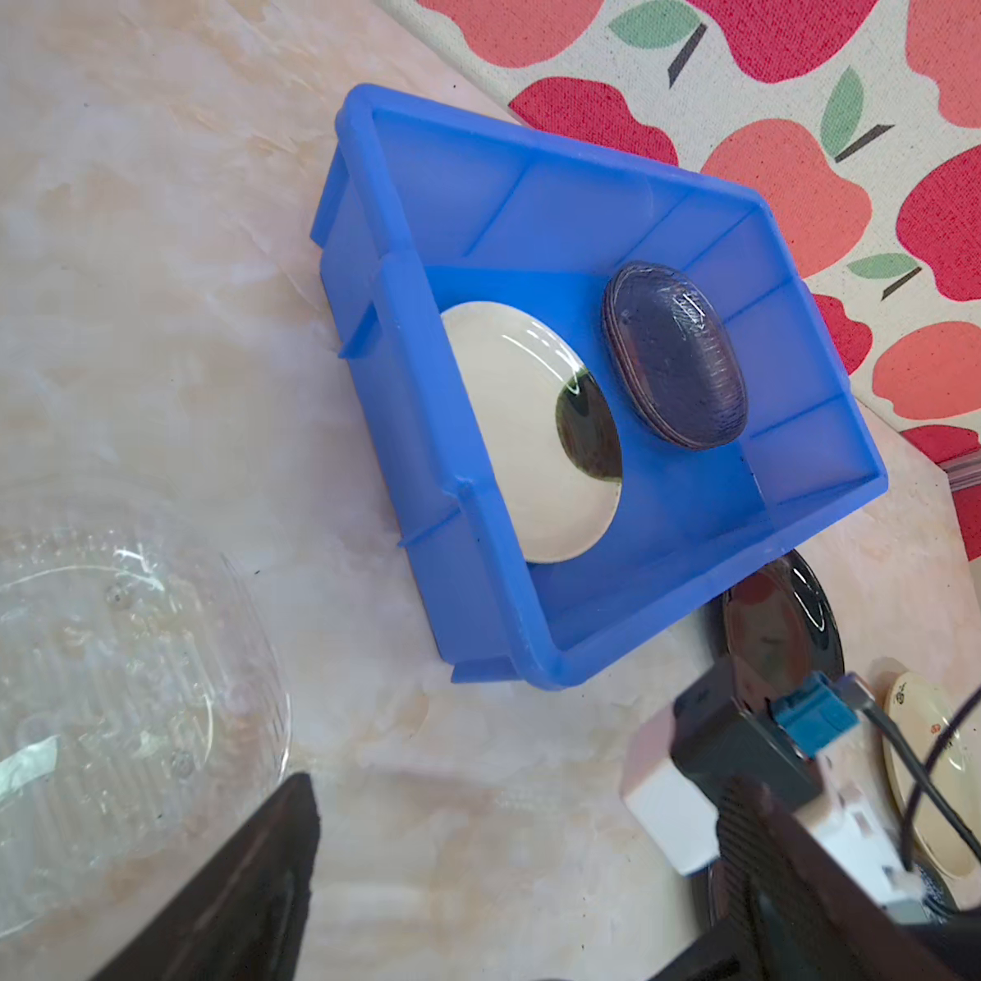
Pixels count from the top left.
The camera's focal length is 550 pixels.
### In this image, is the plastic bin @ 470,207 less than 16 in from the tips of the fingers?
yep

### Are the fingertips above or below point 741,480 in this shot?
In the shot, the fingertips are below point 741,480.

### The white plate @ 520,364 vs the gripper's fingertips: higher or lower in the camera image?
In the camera image, the white plate @ 520,364 appears higher than the gripper's fingertips.

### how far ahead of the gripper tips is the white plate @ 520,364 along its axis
Around 28.4 cm to go.

